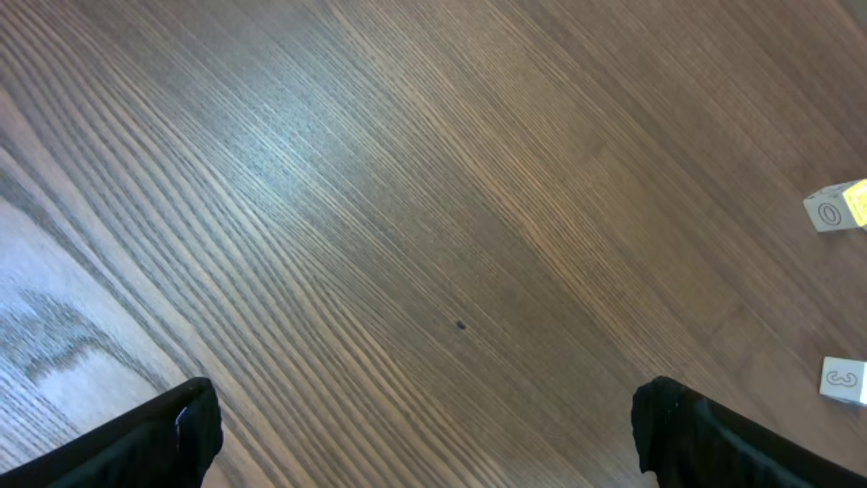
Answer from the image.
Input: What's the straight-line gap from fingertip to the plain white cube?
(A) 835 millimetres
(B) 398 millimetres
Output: B
